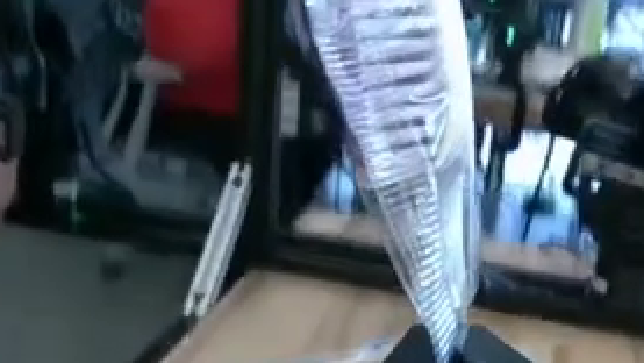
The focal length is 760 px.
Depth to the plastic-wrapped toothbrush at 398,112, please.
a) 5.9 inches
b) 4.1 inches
b
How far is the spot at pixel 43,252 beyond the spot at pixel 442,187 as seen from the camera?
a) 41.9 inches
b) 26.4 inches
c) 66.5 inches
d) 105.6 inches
b
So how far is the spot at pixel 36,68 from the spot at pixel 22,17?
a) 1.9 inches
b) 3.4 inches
a
